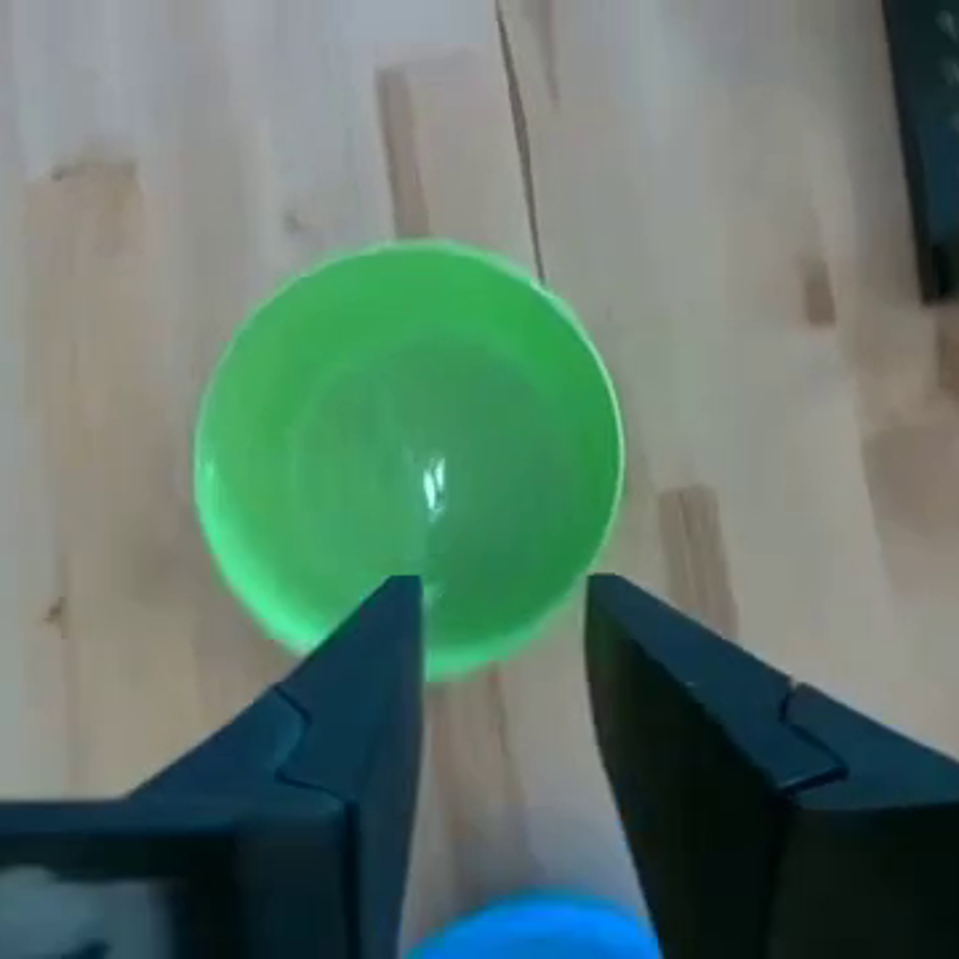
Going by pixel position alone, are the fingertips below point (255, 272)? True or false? True
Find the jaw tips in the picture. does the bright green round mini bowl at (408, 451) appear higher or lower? Higher
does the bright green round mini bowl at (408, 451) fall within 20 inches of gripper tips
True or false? True
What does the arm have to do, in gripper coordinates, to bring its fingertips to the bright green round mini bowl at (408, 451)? Left: 0.8 inches, down: 1.4 inches, forward: 6.7 inches
